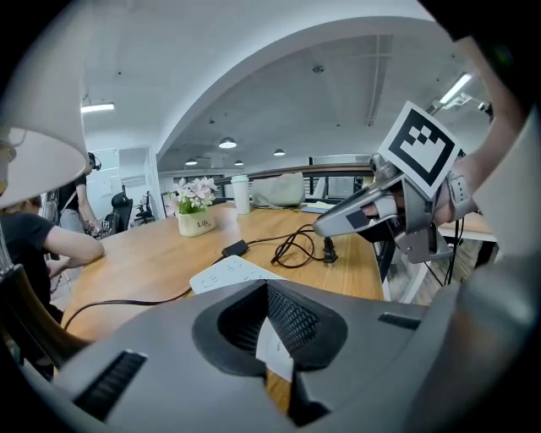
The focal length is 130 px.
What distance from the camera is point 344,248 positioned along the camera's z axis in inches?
10.34

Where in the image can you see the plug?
[328, 252]

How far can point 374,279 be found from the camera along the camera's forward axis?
15.9cm

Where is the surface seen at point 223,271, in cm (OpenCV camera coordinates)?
(-6.7, 8.1, 17.7)

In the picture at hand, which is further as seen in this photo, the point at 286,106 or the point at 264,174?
the point at 286,106

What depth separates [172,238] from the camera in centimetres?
38.1

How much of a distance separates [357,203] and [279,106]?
3969 mm

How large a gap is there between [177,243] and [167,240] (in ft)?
0.21

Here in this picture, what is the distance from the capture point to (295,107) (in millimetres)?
2820

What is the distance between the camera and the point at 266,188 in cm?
71.9

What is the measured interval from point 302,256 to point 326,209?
38.8 centimetres

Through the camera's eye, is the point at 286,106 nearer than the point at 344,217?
No

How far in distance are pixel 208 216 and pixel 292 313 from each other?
0.43 m

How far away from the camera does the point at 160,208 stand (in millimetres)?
3221

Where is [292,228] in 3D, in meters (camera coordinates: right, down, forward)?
(0.078, 0.036, 0.400)

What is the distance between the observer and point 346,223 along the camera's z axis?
5.44 inches

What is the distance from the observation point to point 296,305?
67mm

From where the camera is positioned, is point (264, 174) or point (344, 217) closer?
point (344, 217)
